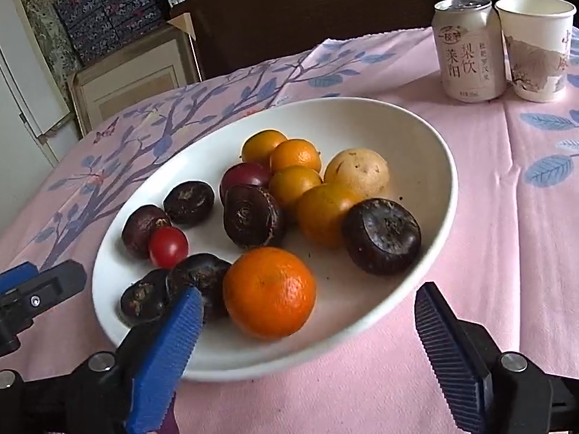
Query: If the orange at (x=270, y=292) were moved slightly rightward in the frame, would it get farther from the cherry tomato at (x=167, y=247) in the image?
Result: yes
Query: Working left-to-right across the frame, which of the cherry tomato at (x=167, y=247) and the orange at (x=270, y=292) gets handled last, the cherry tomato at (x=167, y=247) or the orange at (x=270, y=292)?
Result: the orange
